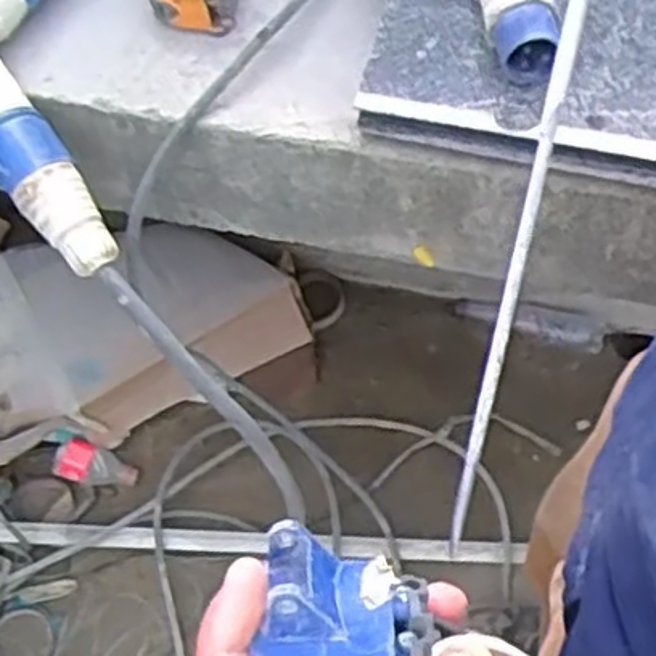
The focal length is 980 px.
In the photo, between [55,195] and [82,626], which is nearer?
[55,195]

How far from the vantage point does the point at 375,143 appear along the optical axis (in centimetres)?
69.6

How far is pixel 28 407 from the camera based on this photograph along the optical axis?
126.4 cm

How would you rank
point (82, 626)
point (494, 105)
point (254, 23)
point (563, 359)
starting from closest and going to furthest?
point (494, 105)
point (254, 23)
point (82, 626)
point (563, 359)

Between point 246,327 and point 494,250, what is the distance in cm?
61.2

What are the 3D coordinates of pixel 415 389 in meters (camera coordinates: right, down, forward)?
(0.125, 0.088, 1.402)

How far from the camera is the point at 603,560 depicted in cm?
36.0

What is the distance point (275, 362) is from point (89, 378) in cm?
25.2

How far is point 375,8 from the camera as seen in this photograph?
2.528ft

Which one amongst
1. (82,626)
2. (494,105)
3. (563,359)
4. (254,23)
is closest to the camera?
(494,105)

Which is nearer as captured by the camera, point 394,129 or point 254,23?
point 394,129

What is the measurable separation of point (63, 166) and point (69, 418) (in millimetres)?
641

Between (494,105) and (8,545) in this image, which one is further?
(8,545)

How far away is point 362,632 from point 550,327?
3.749 ft

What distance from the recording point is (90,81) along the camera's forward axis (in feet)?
2.434

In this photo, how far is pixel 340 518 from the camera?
50.71 inches

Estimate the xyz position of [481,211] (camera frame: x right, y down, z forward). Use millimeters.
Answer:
(114, -86, 722)

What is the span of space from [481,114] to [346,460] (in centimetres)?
72.3

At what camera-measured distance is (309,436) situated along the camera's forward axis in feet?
4.411

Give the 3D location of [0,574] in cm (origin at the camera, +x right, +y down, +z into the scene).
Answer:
(-40.4, 30.5, 124.4)

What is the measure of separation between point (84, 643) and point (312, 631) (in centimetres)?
103.1

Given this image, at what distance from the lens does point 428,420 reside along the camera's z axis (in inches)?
54.20

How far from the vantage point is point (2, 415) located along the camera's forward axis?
1309mm
